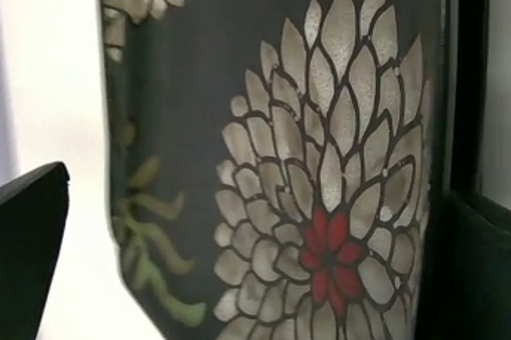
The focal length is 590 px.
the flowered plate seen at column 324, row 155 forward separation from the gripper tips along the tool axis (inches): 0.5
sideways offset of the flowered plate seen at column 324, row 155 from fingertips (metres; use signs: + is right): +0.026
